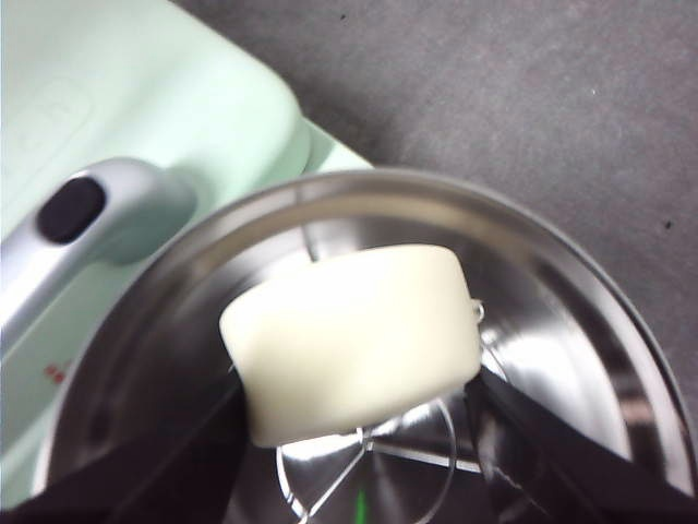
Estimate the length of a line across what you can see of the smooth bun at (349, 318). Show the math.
True size ≈ 3.4 cm
Endpoints: (331, 257), (380, 423)
Apparent size = √((380 − 331)² + (423 − 257)²) = 173 px
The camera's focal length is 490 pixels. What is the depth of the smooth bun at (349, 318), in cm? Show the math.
Depth = focal length × true size ÷ apparent size = 490 × 3.4 ÷ 173 = 9.6 cm
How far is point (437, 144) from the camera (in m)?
0.282
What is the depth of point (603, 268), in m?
0.264
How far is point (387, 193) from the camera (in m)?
0.132
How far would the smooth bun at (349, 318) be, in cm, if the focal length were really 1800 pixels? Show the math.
Depth = focal length × true size ÷ apparent size = 1800 × 3.4 ÷ 173 = 35.4 cm
